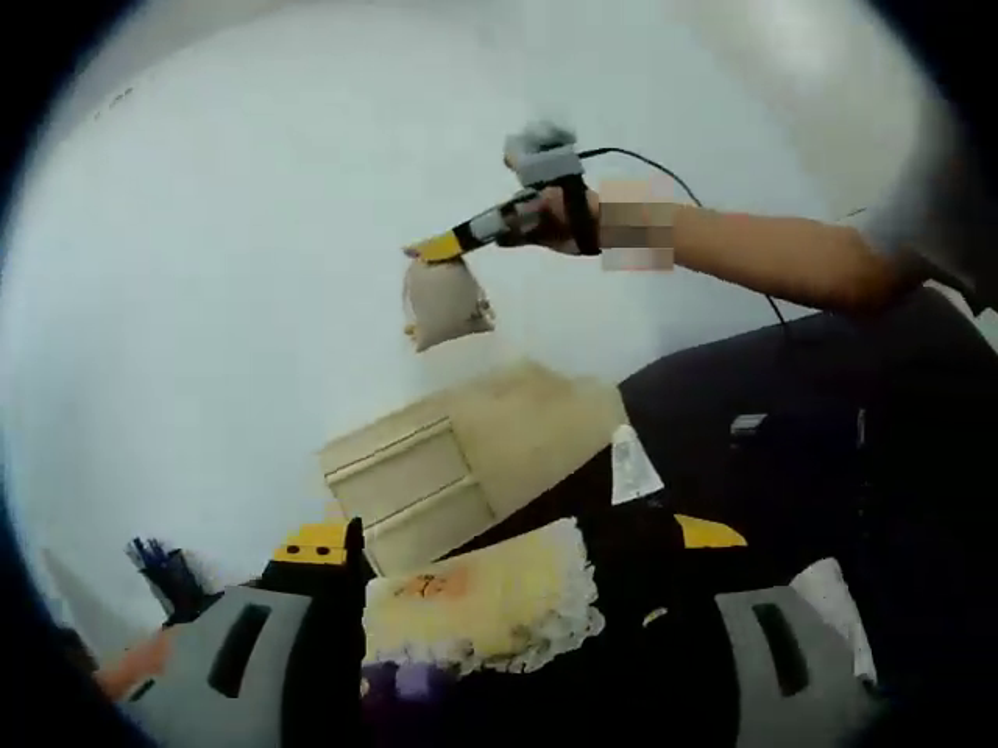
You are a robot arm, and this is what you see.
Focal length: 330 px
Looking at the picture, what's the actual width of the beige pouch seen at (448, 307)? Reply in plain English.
Looks like 8.5 cm.

